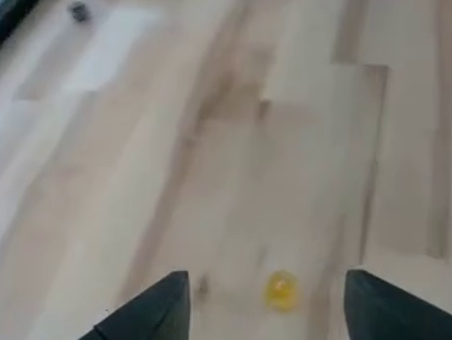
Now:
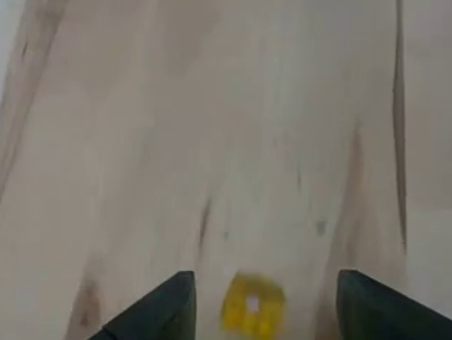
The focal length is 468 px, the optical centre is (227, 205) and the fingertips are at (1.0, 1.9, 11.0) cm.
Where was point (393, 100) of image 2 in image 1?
[365, 196]
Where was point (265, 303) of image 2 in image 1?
[287, 285]
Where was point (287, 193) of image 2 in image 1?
[305, 238]
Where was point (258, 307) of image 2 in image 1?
[284, 286]
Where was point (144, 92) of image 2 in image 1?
[237, 186]
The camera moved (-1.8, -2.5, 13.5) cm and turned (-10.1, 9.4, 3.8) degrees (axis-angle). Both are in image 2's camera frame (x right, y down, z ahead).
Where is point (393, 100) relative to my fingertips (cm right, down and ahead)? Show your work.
Same point in image 1: (365, 196)
Lens distortion: small
Without the rotation = (365, 196) rotated by (10.1, -9.4, -3.8) degrees = (283, 107)
Disparity in x = 283 - 393 = -110 px
Pixels from centre = 283 - 227 = 56 px
Depth = (focal length * move right - pixels from centre * move ahead) / disparity = (468 * (-1.8) - 56 * 13.5) / (-110) = (-842.4 - 756) / (-110) = -1598.4 / (-110) = 14.5 cm
Right of the camera = (x - centre x) * depth / focal length = (393 - 227) * 14.5 / 468 = 5.1 cm
Down from the camera = (y - centre y) * depth / focal length = (100 - 205) * 14.5 / 468 = -3.3 cm
From the fingertips = (right, down, depth) - fingertips = (5.1, -3.3, 14.5) - (1.0, 1.9, 11.0) = (4.1, -5.2, 3.5) cm
Is that point where the fingertips would close? no
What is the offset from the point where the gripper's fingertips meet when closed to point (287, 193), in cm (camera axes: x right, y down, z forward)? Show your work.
Same point in image 1: (305, 238)
Lens distortion: small
Without the rotation = (305, 238) rotated by (10.1, -9.4, -3.8) degrees = (227, 153)
Disparity in x = 227 - 287 = -60 px
Pixels from centre = 227 - 227 = 0 px
Depth = (focal length * move right - pixels from centre * move ahead) / disparity = (468 * (-1.8) - 0 * 13.5) / (-60) = (-842.4 - 0) / (-60) = -842.4 / (-60) = 14.0 cm
Right of the camera = (x - centre x) * depth / focal length = (287 - 227) * 14.0 / 468 = 1.8 cm
Down from the camera = (y - centre y) * depth / focal length = (193 - 205) * 14.0 / 468 = -0.4 cm
From the fingertips = (right, down, depth) - fingertips = (1.8, -0.4, 14.0) - (1.0, 1.9, 11.0) = (0.8, -2.3, 3.0) cm
Is that point where the fingertips would close? no
